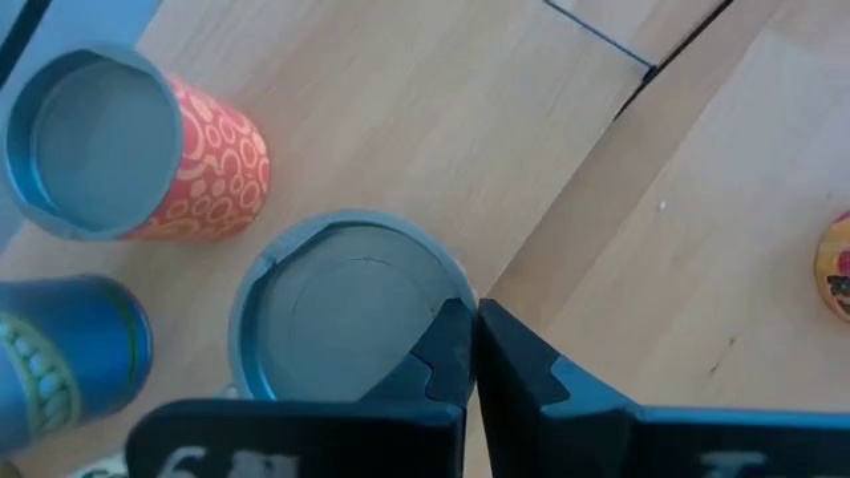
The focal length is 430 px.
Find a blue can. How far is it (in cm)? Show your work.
Position in the image: (75, 331)
Edge pixels: (76, 276), (76, 425)
Size in pixels = 425 - 276 = 149 px
True size ≈ 6.1 cm
Depth = focal length × true size / size in pixels = 430 × 6.1 / 149 = 17.6 cm
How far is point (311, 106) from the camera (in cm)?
18.3
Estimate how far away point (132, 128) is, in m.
0.132
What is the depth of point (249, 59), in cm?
18.7
